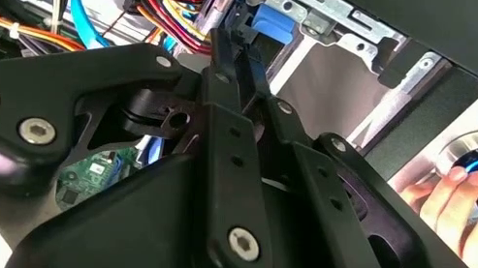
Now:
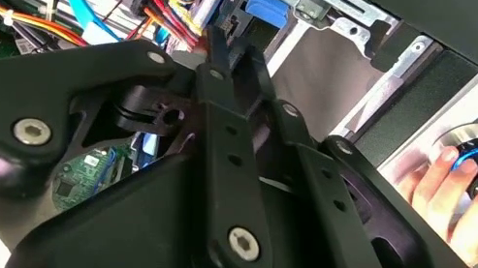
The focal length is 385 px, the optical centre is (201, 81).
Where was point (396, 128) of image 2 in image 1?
[404, 144]
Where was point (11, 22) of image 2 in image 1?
[16, 35]
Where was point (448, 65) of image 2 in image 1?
[457, 82]
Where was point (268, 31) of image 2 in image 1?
[274, 47]
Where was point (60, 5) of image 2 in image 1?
[66, 15]
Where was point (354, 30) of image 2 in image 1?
[361, 46]
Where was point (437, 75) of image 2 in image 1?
[446, 92]
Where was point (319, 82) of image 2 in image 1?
[325, 93]
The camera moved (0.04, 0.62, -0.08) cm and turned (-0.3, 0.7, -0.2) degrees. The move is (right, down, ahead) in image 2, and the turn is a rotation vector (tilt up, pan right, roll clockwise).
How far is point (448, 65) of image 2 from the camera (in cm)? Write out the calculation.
Match in image 1: (457, 82)
Lens distortion: small
Without the rotation = (457, 82) rotated by (0.3, -0.7, 0.2) degrees = (450, 81)
Shift in y = 81 − 65 = 16 px
Pixels from centre = 81 − 81 = 0 px
Depth = (focal length × move down − pixels from centre × move ahead) ÷ shift = (385 × 0.62 − 0 × (-0.08)) ÷ 16 = (238.7 − 0) ÷ 16 = 238.7 ÷ 16 = 14.9 cm
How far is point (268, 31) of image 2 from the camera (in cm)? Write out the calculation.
Match in image 1: (274, 47)
Lens distortion: small
Without the rotation = (274, 47) rotated by (0.3, -0.7, 0.2) degrees = (269, 45)
Shift in y = 45 − 31 = 14 px
Pixels from centre = 45 − 81 = -36 px
Depth = (focal length × move down − pixels from centre × move ahead) ÷ shift = (385 × 0.62 − (-36) × (-0.08)) ÷ 14 = (238.7 − 2.88) ÷ 14 = 235.82 ÷ 14 = 16.8 cm
